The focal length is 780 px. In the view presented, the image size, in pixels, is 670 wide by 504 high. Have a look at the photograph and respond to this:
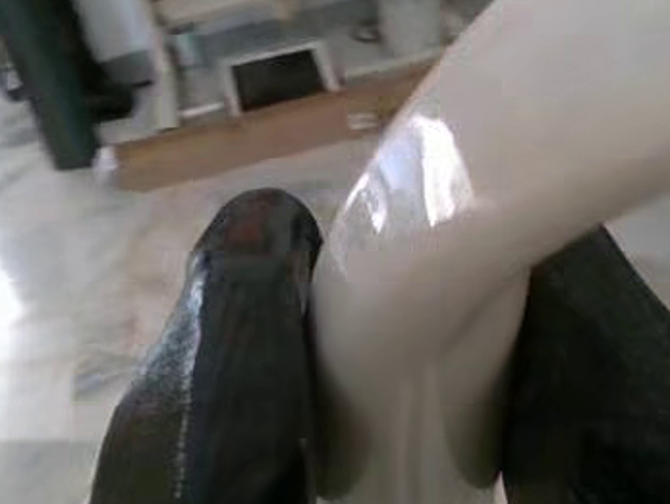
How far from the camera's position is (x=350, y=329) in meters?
0.069

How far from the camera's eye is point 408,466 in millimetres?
77

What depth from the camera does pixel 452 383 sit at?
69mm

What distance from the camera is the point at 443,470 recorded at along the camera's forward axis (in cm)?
7.8

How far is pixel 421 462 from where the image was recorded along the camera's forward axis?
0.076 m

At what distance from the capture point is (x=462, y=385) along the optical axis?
0.070 meters
